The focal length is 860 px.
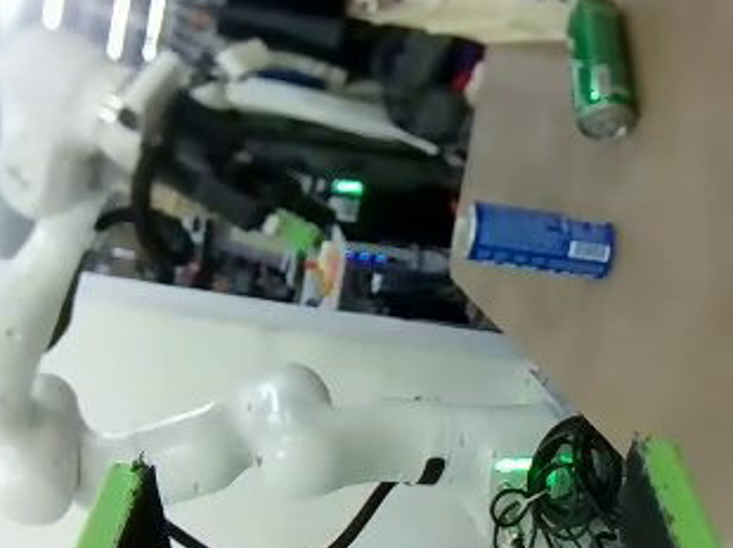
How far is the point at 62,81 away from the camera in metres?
0.748

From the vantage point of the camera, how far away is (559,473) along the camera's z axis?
0.948 metres

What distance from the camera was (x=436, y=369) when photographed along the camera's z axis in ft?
6.361

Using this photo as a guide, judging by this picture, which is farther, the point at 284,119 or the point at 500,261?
the point at 284,119

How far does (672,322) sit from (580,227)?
0.134 metres

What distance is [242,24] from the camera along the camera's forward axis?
80.95 inches

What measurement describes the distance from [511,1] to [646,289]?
31.8cm

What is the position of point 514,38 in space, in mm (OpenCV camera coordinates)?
(173, -273, 965)

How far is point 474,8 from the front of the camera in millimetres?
794

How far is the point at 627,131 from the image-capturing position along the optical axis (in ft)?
2.307

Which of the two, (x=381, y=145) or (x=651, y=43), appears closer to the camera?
(x=651, y=43)

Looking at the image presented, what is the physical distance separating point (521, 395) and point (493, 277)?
1028 millimetres

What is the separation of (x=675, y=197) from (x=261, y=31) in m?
1.616

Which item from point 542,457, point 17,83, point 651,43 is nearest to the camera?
point 651,43

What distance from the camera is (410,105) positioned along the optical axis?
1932 millimetres

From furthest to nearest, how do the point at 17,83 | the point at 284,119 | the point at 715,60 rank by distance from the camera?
the point at 284,119, the point at 17,83, the point at 715,60

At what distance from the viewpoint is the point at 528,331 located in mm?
875

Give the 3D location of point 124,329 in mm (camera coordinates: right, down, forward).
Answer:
(-526, 126, 1820)

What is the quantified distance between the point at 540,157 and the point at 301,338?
1059 millimetres

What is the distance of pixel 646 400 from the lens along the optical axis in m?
0.615

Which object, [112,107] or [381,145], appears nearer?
[112,107]

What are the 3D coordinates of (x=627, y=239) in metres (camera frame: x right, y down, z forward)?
(0.214, -0.026, 0.683)

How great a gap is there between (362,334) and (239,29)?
0.817 meters
